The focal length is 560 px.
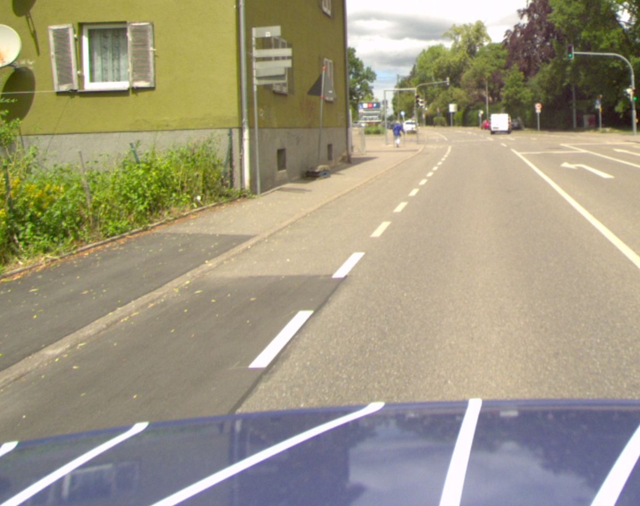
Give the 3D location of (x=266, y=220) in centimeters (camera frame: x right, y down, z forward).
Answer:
(-80, -57, 1017)

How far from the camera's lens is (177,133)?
11.8 meters

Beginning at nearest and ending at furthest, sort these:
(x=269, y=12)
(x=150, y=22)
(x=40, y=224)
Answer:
(x=40, y=224), (x=150, y=22), (x=269, y=12)

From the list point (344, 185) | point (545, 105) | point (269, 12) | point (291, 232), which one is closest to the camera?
point (291, 232)

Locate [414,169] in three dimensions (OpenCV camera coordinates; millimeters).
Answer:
(3144, -2685, 18541)

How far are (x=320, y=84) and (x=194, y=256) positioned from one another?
8.46 meters

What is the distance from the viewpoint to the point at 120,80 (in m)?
12.2

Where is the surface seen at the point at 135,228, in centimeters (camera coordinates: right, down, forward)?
(-244, -44, 899)

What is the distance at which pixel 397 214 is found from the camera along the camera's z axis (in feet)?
32.8

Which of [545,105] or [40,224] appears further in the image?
[545,105]

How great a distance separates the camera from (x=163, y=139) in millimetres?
11894

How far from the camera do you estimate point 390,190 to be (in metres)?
13.5

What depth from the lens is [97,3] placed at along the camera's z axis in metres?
11.7

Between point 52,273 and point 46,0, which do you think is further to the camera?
point 46,0

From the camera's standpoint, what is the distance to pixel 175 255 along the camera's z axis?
799cm

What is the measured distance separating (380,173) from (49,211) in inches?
423

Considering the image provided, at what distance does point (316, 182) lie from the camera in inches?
595

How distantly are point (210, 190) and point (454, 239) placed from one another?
5.21m

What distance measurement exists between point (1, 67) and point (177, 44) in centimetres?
314

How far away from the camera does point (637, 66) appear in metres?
37.1

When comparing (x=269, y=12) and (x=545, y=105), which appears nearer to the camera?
(x=269, y=12)

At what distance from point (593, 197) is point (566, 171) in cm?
528

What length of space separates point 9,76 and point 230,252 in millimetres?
7392
